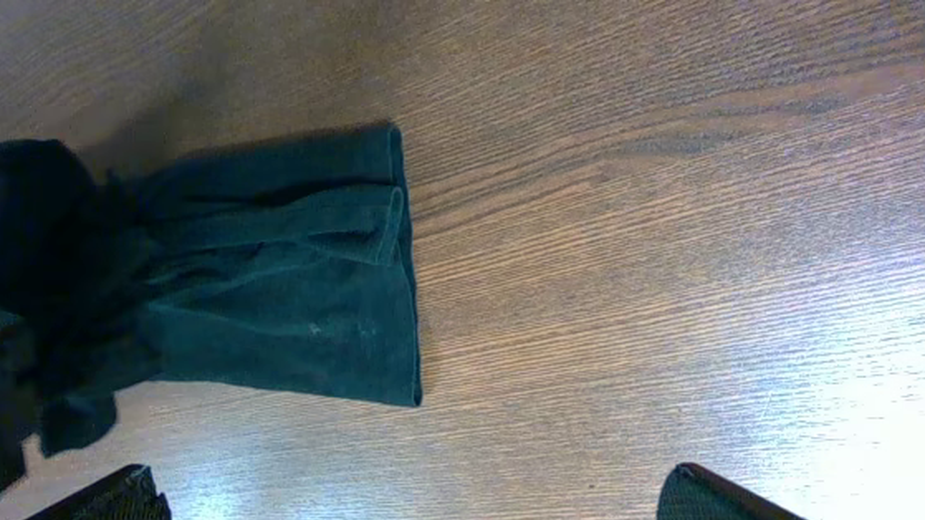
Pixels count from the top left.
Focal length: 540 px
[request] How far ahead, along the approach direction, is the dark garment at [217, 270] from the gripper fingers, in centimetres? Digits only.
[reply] 25.8
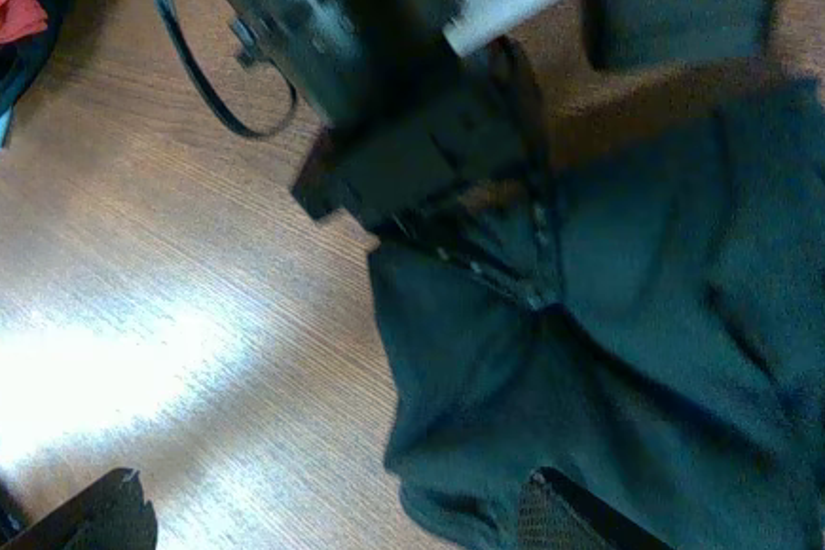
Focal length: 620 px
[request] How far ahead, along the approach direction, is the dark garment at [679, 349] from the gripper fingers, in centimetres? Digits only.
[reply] 10.6
